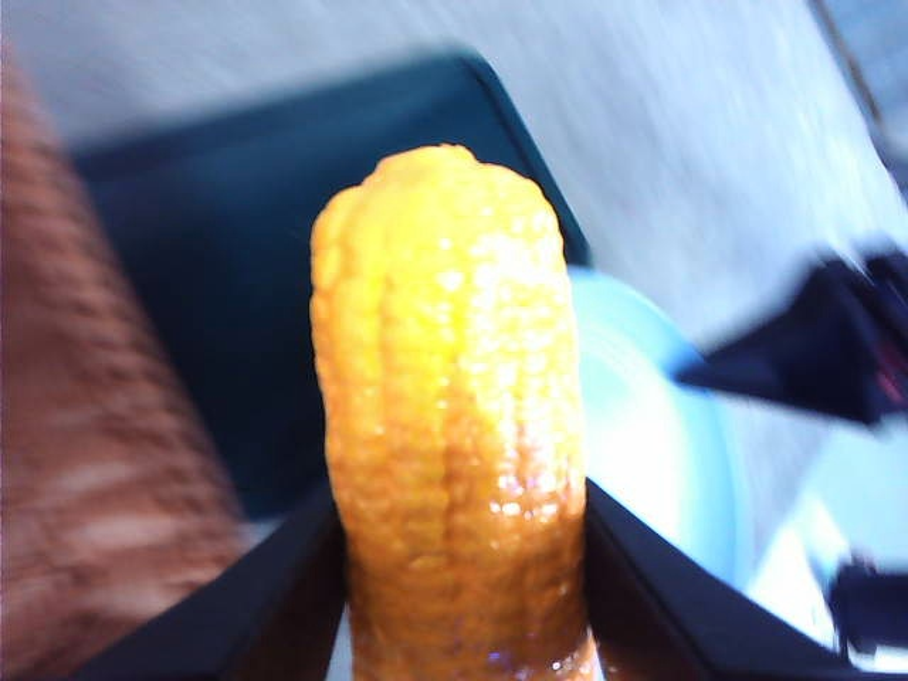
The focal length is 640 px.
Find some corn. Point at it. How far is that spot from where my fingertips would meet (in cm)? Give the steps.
Where the fingertips would meet: pixel (469, 496), depth ~ 12.3 cm
Corn: pixel (451, 412), depth ~ 8.8 cm
Forward = object depth - fingertip depth = 8.8 - 12.3 = -3.5 cm
Right of the fingertips ~ -0.3 cm
Down from the fingertips ~ -2.0 cm
Distance = sqrt(forward**2 + right**2 + down**2) = sqrt((-3.5)**2 + (-0.3)**2 + (-2.0)**2) = 4.0 cm
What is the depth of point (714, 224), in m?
0.517
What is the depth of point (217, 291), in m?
0.275
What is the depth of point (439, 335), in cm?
8.9
